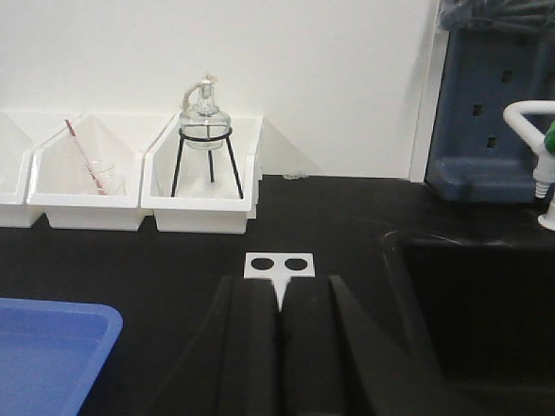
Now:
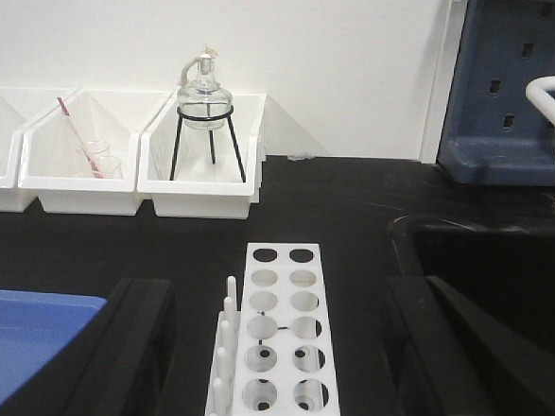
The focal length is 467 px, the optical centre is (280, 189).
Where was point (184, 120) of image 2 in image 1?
[186, 141]
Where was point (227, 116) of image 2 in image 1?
[226, 137]
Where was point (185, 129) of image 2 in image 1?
[186, 149]
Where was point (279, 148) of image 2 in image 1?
[275, 168]
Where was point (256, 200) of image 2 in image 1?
[253, 216]
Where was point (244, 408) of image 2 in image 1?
hidden
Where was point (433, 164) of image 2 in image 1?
[421, 182]
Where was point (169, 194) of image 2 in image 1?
[170, 210]
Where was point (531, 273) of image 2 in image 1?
[515, 286]
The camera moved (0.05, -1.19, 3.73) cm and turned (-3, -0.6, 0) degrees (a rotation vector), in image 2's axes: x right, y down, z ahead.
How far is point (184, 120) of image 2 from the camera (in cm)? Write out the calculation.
In image 1: (186, 141)
Lens distortion: small
Corrected for the turn = (186, 141) rotated by (3, 0.6, 0) degrees = (190, 116)
Shift in x = 190 - 184 = 6 px, too small to triangulate
Estimated depth ≈ 65.8 cm
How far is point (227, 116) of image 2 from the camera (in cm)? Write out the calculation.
In image 1: (226, 137)
Lens distortion: small
Corrected for the turn = (226, 137) rotated by (3, 0.6, 0) degrees = (231, 112)
Shift in x = 231 - 227 = 4 px, too small to triangulate
Estimated depth ≈ 66.3 cm
